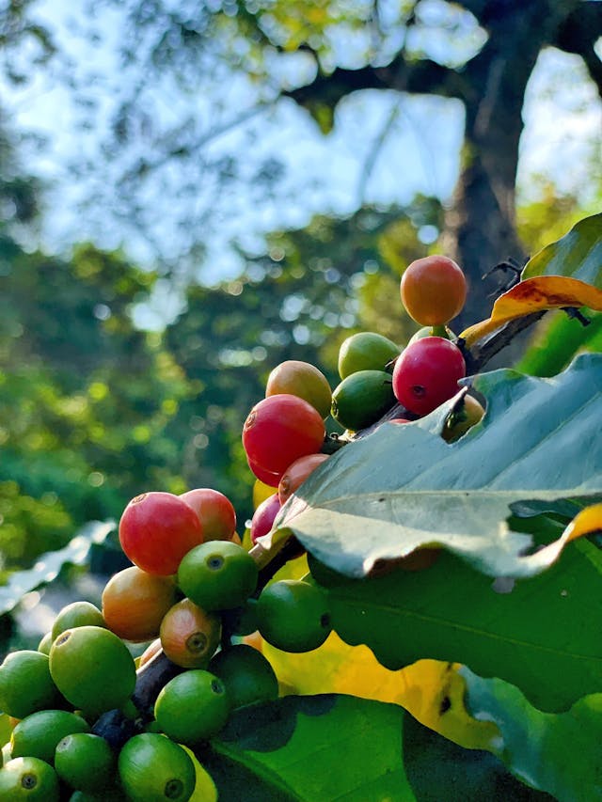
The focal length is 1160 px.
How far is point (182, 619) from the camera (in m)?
0.20
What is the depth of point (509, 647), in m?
0.20
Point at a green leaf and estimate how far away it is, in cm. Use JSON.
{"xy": [345, 756], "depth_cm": 20.2}
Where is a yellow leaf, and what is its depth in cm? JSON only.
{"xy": [387, 684], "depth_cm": 23.4}
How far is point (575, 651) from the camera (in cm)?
19.5
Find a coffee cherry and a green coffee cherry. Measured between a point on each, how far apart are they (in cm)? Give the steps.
Coffee cherry: pixel (159, 531), depth ~ 20.6 cm
Green coffee cherry: pixel (217, 575), depth ~ 19.4 cm
Gap across the image ~ 1.3 cm
Depth gap = 20.6 - 19.4 = 1.2 cm
Total distance = sqrt(gap across the image**2 + depth gap**2) = sqrt(1.3**2 + 1.2**2) = 1.8 cm
